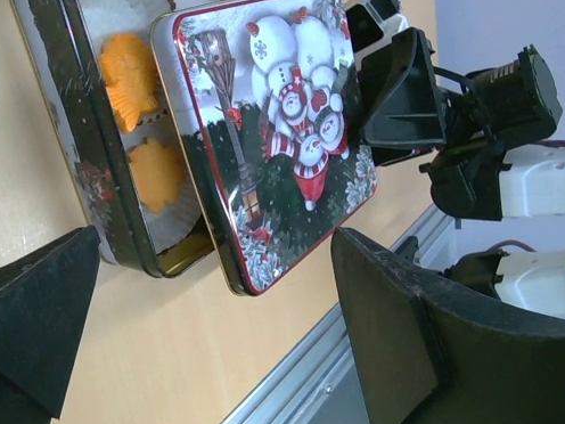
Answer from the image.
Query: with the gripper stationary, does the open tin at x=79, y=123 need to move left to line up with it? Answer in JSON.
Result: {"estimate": false}
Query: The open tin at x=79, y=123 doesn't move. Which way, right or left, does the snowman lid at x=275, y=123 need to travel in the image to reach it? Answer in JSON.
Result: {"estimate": "left"}
